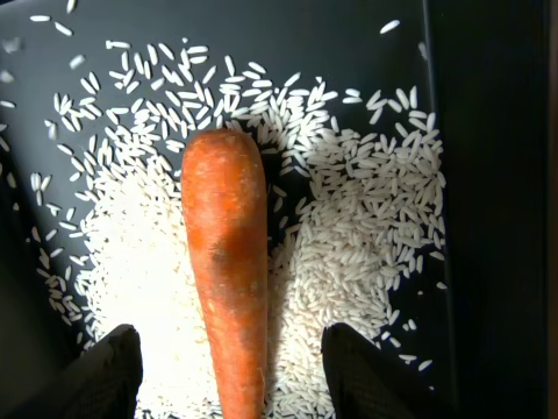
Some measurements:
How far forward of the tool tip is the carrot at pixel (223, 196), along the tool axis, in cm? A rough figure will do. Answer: 4 cm in the pointing direction.
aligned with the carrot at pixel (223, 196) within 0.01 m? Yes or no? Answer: No.
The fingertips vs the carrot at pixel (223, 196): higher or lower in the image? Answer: In the image, the fingertips appear lower than the carrot at pixel (223, 196).
